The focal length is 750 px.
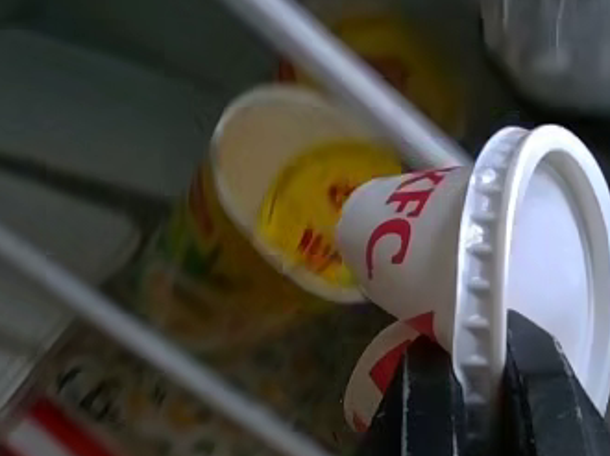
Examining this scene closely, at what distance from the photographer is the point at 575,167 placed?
12.1 centimetres

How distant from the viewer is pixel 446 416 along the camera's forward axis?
0.251 ft

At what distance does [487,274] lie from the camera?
88mm

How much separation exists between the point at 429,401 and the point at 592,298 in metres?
0.067

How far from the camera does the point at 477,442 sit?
3.34 inches

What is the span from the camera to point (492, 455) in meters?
0.084

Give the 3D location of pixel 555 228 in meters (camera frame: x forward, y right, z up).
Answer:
(0.125, 0.043, 0.000)

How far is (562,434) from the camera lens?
0.239 feet

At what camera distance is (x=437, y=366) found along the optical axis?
0.085 metres

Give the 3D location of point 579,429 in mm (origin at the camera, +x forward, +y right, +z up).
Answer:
(73, 28, -21)

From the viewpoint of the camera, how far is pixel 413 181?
0.381 ft

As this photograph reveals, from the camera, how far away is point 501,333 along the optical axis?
8.5 centimetres

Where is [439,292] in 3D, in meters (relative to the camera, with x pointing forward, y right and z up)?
(0.094, 0.017, -0.008)
